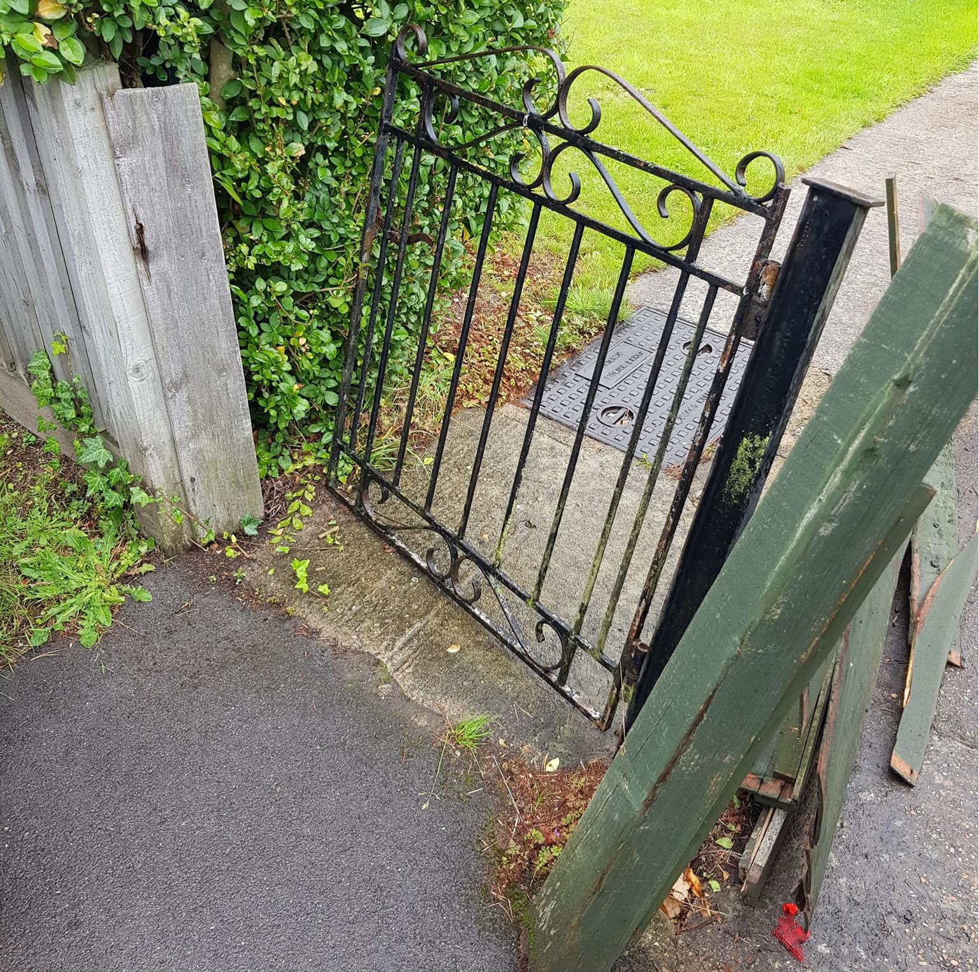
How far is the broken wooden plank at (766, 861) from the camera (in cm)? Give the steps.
Edge pixels: (777, 808), (748, 902)
Physical size ≈ 26.3 cm
Apparent size = √((777 - 748)² + (902 - 808)²) = 98 px
Focal length ≈ 810 px
Distance = focal length · physical size / apparent size = 810 · 26.3 / 98 = 217.4 cm
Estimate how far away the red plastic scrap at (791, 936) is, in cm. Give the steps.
Edge pixels: (785, 902), (801, 962)
Physical size ≈ 16.3 cm
Apparent size = √((801 - 785)² + (962 - 902)²) = 62 px
Distance = focal length · physical size / apparent size = 810 · 16.3 / 62 = 213.0 cm
